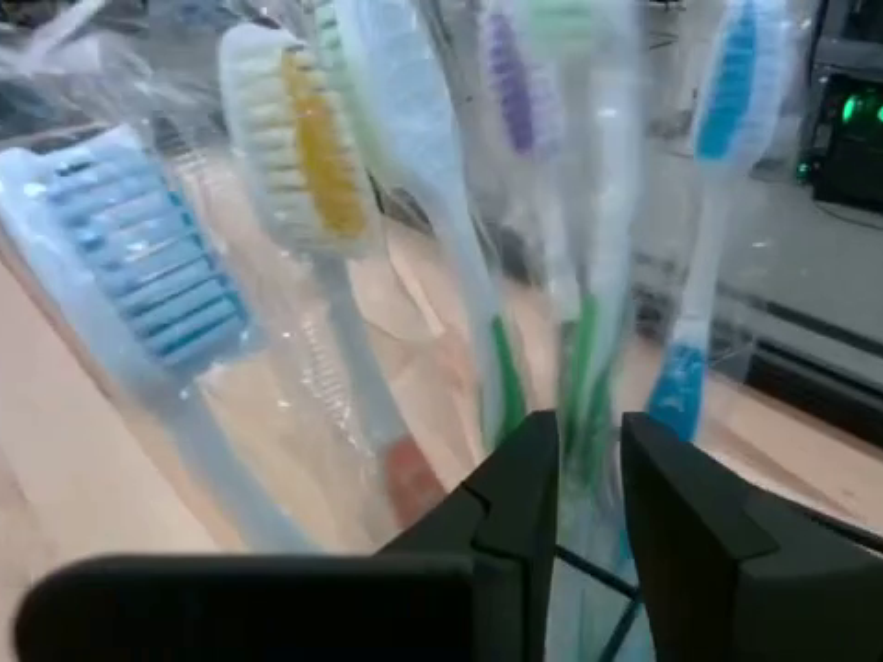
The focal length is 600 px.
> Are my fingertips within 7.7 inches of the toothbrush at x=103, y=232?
yes
